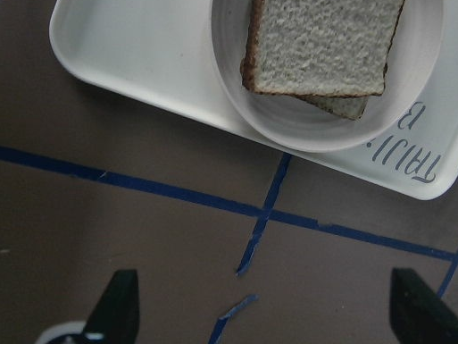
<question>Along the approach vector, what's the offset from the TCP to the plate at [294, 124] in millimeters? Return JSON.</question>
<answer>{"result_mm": 185}</answer>
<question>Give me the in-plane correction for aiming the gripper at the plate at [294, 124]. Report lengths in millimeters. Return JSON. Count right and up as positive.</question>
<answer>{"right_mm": 40, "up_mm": 42}</answer>
